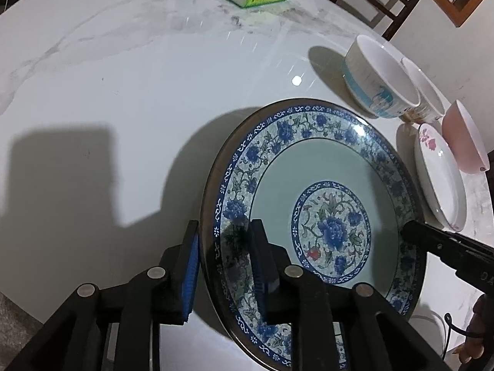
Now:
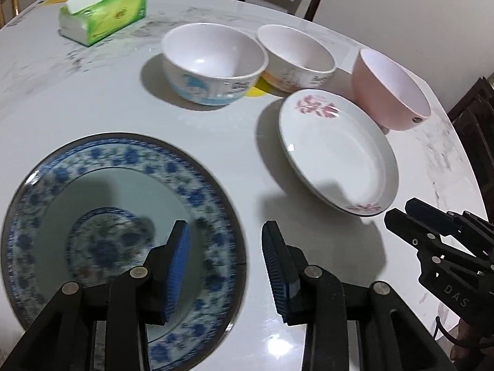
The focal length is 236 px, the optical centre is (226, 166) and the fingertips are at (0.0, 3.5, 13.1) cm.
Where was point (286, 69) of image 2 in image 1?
[422, 105]
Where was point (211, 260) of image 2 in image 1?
[404, 244]
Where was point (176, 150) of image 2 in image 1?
[387, 142]
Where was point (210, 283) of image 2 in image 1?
[403, 264]
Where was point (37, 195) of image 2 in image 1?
[256, 148]
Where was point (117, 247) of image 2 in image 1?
[344, 226]
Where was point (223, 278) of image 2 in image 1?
[413, 260]
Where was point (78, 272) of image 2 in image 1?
[305, 254]
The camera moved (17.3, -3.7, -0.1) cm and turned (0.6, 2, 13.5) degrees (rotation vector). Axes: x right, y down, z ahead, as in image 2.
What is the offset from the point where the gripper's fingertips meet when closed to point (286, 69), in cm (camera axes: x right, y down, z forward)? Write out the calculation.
Match in image 1: (422, 105)
Lens distortion: too large to triangulate
Estimated depth: about 25.0 cm
Right of the camera: about 6.9 cm
Down from the camera: about -11.2 cm
From the fingertips = (right, down, depth) - fingertips = (6.9, -11.2, 25.0) - (0.0, 3.5, 13.1) = (6.9, -14.7, 11.9) cm
Between the fingers? no
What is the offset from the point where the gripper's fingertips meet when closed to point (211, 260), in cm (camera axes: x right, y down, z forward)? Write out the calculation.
Match in image 1: (404, 244)
Lens distortion: too large to triangulate
Estimated depth: about 16.4 cm
Right of the camera: about -1.1 cm
Down from the camera: about 6.9 cm
From the fingertips = (right, down, depth) - fingertips = (-1.1, 6.9, 16.4) - (0.0, 3.5, 13.1) = (-1.1, 3.4, 3.3) cm
Between the fingers? no
